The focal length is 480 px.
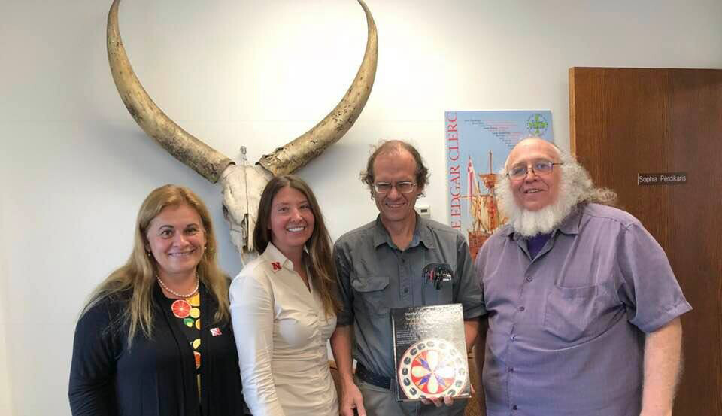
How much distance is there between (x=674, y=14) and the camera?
116 inches

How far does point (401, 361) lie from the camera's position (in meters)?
1.53

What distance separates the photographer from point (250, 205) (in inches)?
87.6

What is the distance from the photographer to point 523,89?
9.31ft

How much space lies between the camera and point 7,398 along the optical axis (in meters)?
2.38

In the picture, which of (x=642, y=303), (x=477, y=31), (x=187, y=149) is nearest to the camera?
(x=642, y=303)

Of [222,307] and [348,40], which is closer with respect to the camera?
[222,307]

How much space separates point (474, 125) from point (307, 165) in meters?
1.01

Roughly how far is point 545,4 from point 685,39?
37.0 inches

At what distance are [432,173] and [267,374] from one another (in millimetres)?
1658

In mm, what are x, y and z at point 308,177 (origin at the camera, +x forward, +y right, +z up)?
(2598, -285, 164)

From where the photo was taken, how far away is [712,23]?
9.78 ft

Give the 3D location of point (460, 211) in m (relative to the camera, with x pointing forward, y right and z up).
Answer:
(2.75, 0.58, -0.02)

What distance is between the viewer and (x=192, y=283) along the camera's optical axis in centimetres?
157

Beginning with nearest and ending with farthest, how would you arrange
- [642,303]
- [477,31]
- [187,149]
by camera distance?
[642,303] < [187,149] < [477,31]

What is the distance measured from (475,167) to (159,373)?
2.00 metres

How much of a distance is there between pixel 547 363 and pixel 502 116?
1.67 metres

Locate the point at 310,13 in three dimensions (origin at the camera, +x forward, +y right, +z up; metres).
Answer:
(2.60, -0.28, 1.06)

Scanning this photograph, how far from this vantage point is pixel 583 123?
2.77 metres

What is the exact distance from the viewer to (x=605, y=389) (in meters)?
1.45

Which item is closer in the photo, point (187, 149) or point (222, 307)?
point (222, 307)

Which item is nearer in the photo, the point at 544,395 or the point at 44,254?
the point at 544,395

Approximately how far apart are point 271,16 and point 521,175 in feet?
5.41
